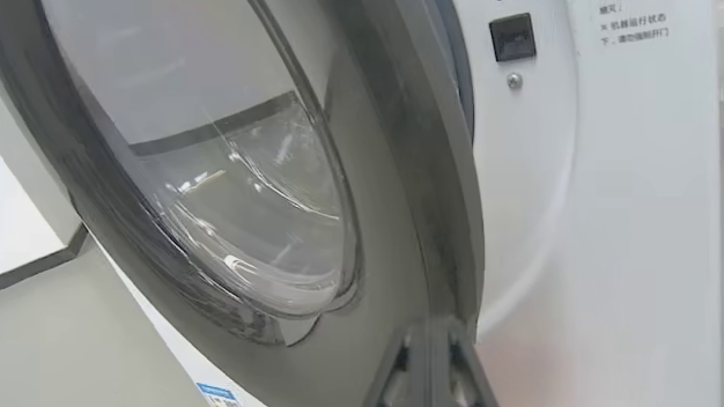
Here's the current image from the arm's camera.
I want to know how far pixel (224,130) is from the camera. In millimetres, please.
The distance from the camera to pixel (224,130) is 473 millimetres.
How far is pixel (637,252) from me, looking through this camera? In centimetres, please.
Pixel (637,252) is at a depth of 31.6 centimetres.
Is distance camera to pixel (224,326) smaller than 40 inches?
yep
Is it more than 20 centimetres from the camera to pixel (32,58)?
yep
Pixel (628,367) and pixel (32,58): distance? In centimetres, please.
In the real scene, pixel (628,367) and pixel (32,58) are separated by 49.4 centimetres, point to point.
